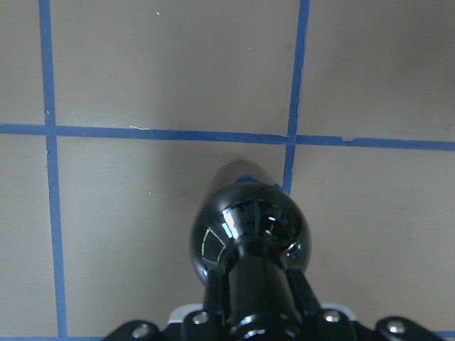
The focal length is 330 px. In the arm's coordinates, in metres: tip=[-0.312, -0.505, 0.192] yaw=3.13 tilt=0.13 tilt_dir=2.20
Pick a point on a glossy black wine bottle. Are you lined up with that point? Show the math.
Glossy black wine bottle: pixel (249, 228)
Spot straight below the gripper: (227, 188)
Error right in the picture ≈ 0.001 m
Error up in the picture ≈ 0.022 m (measured parallel to the ground, though from here the point appears below the landing spot)
Picture right, in the arm's axes = (cos(yaw), sin(yaw)) = (cos(3.13), sin(3.13)) = (-1.000, 0.012)
Picture up, in the arm's axes = (-sin(yaw), cos(yaw)) = (-0.012, -1.000)
Move = error right * picture right + error up * picture up = 0.001 * (-1.000, 0.012) + 0.022 * (-0.012, -1.000) = (-0.001, -0.022) m
Goal = tip + move = (-0.312, -0.505) + (-0.001, -0.022) = (-0.313, -0.527) m
Length of the move = sqrt((-0.001)^2 + (-0.022)^2) = 0.022 m
Lined up (within 0.02 m)? 0.022 >= 0.02, so no
